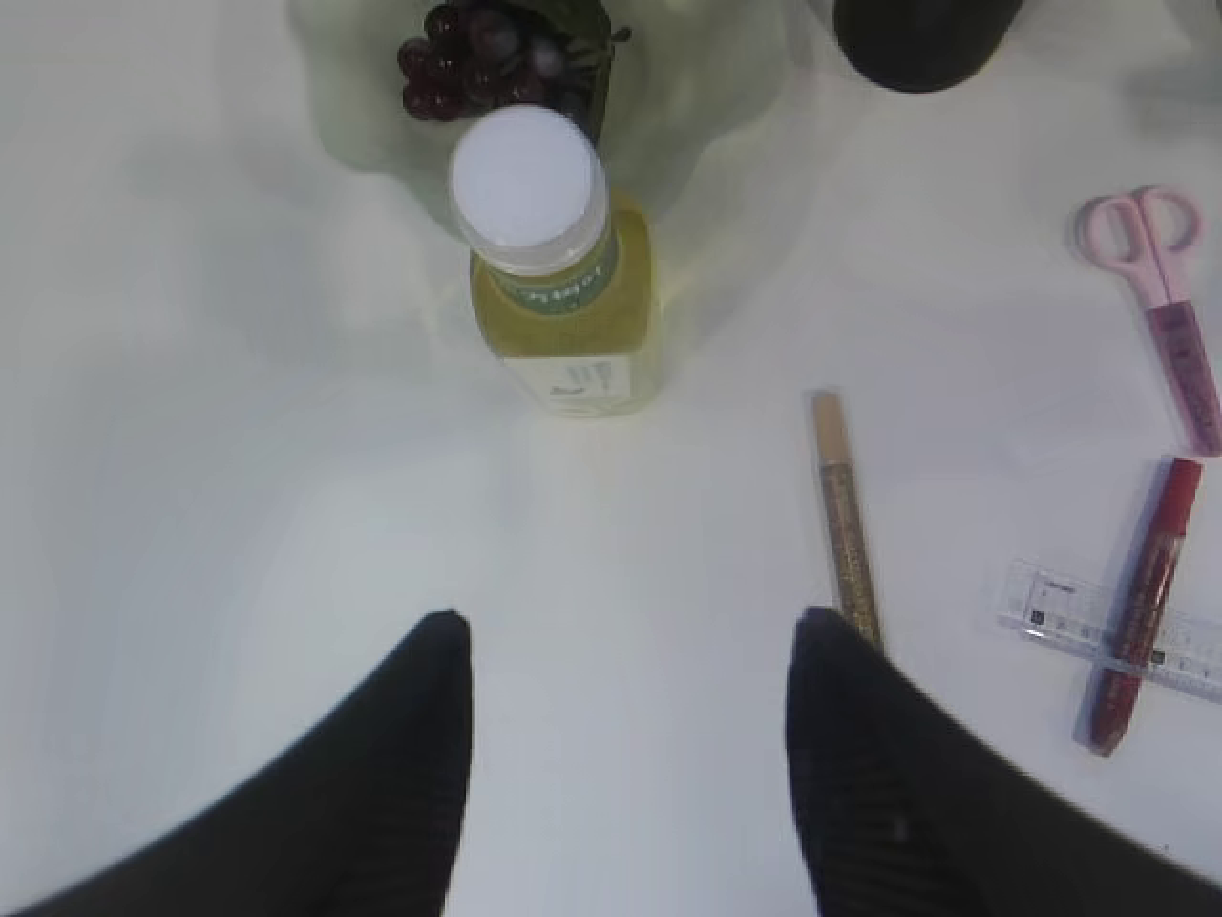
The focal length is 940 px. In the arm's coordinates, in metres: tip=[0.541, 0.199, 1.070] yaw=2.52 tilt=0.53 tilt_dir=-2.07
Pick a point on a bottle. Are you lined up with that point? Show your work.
Bottle: at (562, 256)
Spot straight below the gripper: (664, 601)
Gap right in the picture ≈ -0.024 m
Gap up in the picture ≈ 0.096 m
Picture right, in the arm's axes = (cos(yaw), sin(yaw)) = (cos(2.52), sin(2.52)) = (-0.813, 0.582)
Picture up, in the arm's axes = (-sin(yaw), cos(yaw)) = (-0.582, -0.813)
Move = gap right · picture right + gap up · picture up = -0.024 · (-0.813, 0.582) + 0.096 · (-0.582, -0.813) = (-0.036, -0.092) m
New position = tip + move = (0.541, 0.199) + (-0.036, -0.092) = (0.505, 0.107) m
Distance to move = √((-0.036)² + (-0.092)²) = 0.099 m
Lined up (within 0.02 m)? 0.099 ≥ 0.02, so no
